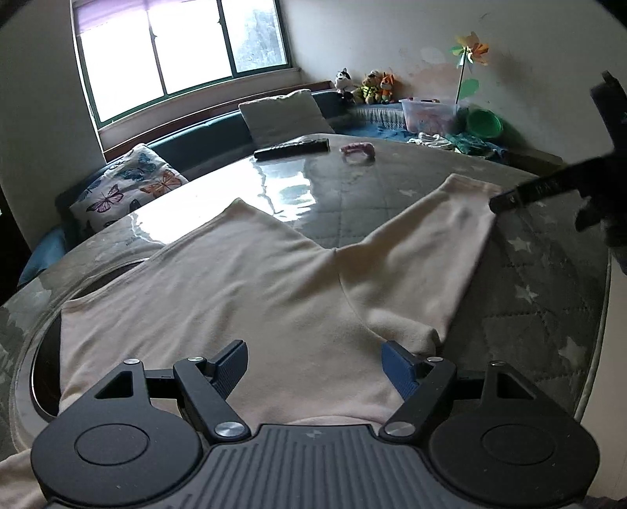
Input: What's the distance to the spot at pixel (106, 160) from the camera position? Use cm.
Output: 157.7 cm
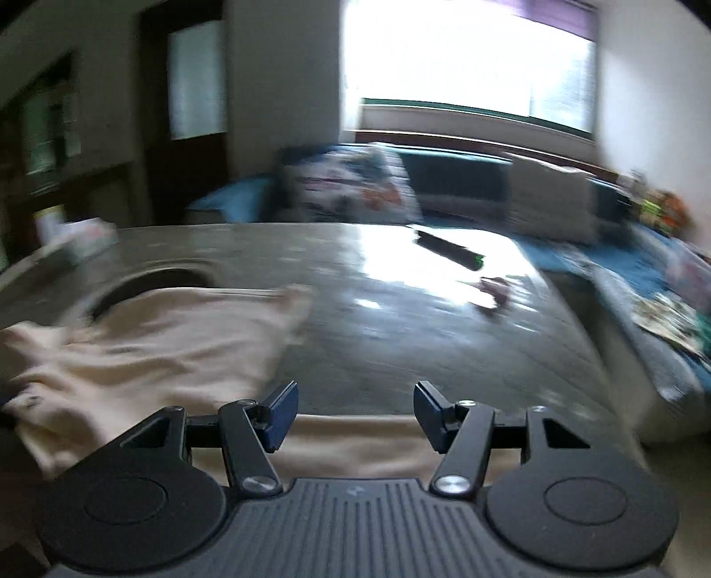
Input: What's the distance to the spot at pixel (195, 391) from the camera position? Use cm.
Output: 27.2 cm
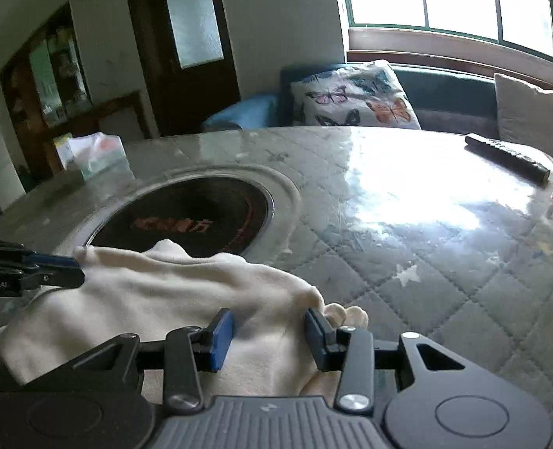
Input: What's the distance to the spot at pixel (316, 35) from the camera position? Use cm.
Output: 161.0 cm
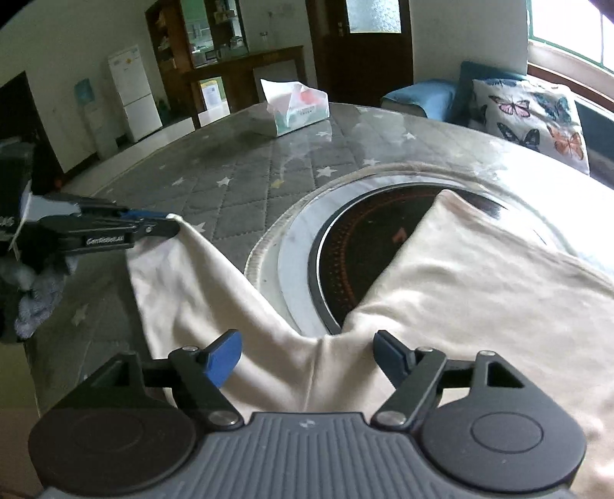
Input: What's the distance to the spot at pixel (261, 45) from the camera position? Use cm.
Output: 206.4 cm
